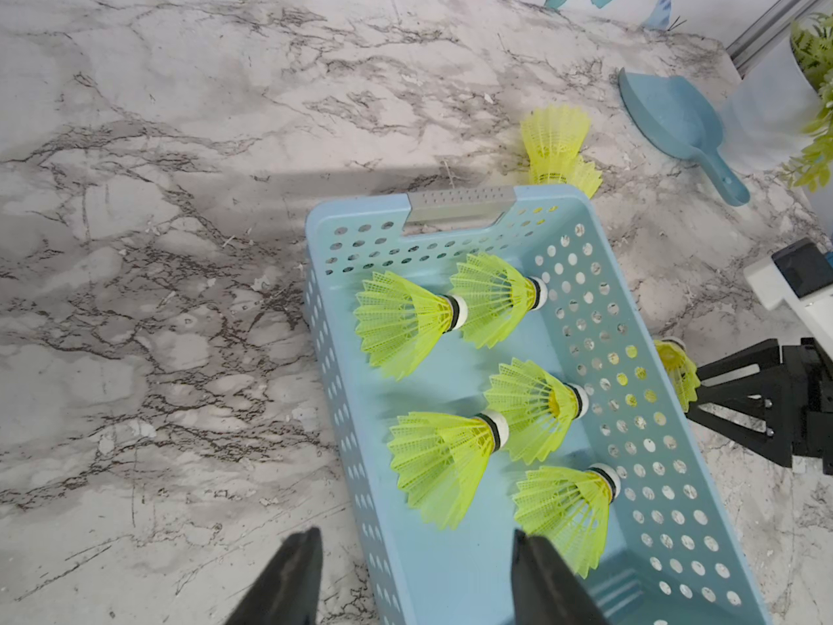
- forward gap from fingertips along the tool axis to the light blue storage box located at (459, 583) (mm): 109
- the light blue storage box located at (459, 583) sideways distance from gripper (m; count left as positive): -0.029
